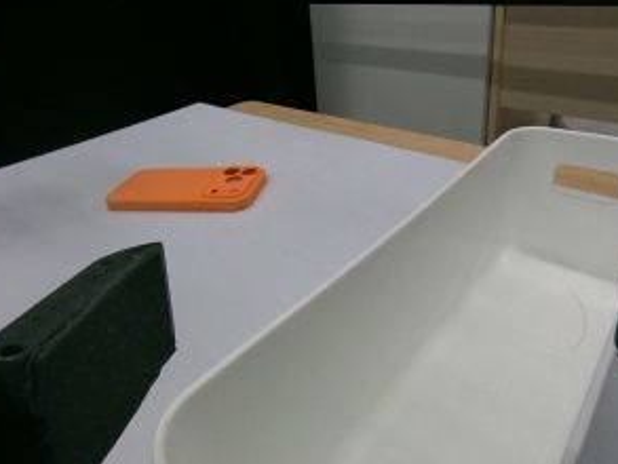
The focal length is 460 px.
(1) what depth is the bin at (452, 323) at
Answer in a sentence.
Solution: In this image, the depth of the bin at (452, 323) is roughly 10.5in.
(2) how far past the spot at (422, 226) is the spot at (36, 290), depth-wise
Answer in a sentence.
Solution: How much farther the spot at (36, 290) is than the spot at (422, 226) from the camera: 5.9in.
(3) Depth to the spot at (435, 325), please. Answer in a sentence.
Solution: In this image, the depth of the spot at (435, 325) is roughly 10.3in.
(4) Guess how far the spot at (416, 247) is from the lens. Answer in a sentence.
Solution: The scene depth at the spot at (416, 247) is 8.5in.
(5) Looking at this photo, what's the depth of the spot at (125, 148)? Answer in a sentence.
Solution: The range from the camera to the spot at (125, 148) is 24.6in.
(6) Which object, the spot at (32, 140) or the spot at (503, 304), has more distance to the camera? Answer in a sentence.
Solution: Between the spot at (32, 140) and the spot at (503, 304), the object deeper in the scene is the spot at (32, 140).
